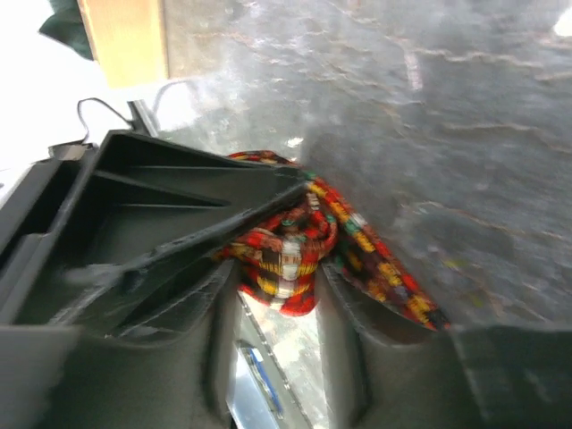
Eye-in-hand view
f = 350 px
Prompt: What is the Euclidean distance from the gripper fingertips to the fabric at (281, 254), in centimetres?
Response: 1.6 centimetres

